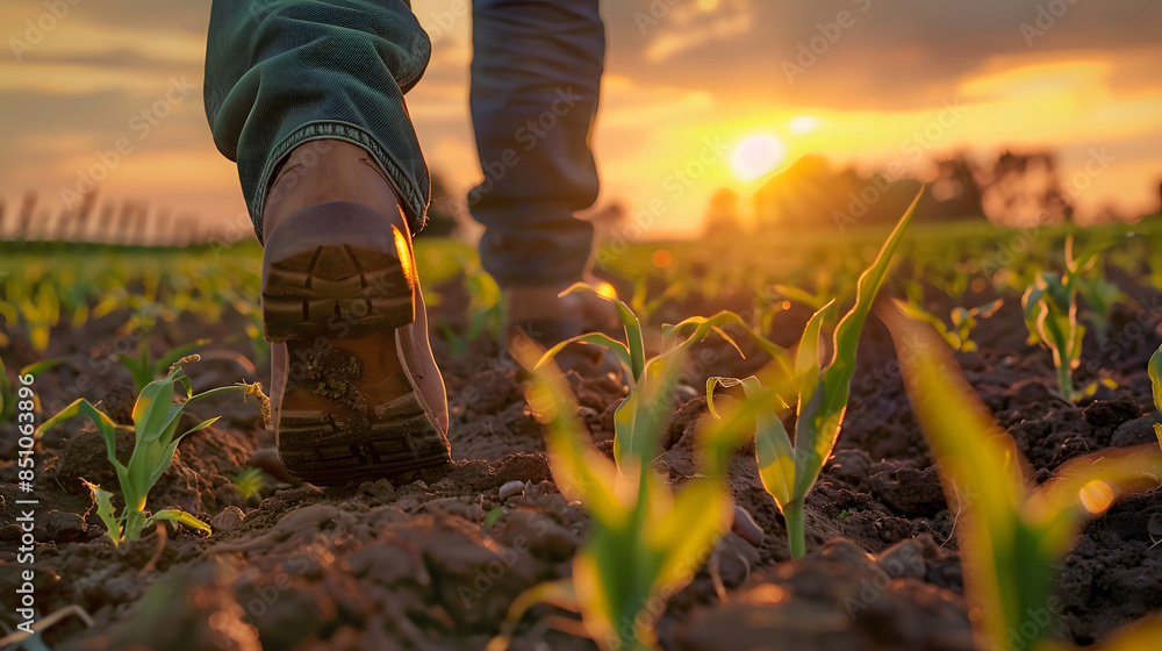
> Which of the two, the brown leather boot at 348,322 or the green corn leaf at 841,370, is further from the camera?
brown leather boot
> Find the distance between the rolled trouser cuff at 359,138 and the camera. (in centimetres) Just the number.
64.5
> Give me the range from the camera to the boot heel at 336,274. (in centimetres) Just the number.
56.8
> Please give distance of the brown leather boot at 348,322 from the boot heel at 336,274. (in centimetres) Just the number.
3.5
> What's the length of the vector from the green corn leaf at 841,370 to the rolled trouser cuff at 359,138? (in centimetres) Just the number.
33.7
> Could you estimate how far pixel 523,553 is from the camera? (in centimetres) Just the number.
46.9
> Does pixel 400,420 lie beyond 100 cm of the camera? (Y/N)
N
